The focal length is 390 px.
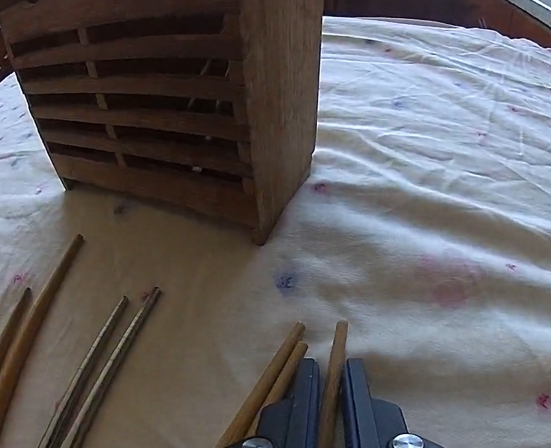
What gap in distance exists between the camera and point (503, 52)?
1.150ft

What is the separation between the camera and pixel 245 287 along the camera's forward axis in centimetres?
15.2

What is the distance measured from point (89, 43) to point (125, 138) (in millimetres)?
47

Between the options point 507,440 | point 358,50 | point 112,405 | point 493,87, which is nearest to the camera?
point 507,440

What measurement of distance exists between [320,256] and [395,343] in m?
0.049

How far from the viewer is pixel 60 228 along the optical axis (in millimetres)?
188

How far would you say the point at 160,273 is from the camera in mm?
160

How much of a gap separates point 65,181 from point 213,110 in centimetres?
13.2

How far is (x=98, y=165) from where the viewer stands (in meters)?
0.184

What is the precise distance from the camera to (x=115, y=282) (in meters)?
0.159

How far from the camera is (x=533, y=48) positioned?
1.221 ft

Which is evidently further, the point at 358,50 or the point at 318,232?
the point at 358,50

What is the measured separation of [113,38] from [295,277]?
0.118 metres

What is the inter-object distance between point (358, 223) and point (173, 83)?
0.322ft

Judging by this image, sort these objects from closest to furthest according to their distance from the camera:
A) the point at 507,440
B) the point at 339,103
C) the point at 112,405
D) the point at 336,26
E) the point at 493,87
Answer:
the point at 507,440, the point at 112,405, the point at 339,103, the point at 493,87, the point at 336,26

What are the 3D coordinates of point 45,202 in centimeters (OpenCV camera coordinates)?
(-14.0, -1.7, 20.6)

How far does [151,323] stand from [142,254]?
3.7cm

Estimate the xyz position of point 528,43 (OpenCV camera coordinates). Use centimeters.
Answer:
(31.3, -24.8, 38.7)

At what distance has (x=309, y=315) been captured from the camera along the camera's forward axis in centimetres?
14.0

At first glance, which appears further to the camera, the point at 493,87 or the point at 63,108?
the point at 493,87

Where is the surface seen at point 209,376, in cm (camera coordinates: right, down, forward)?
(-2.3, 5.1, 12.5)

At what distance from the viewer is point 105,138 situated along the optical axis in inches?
6.56

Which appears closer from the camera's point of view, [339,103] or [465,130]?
[465,130]
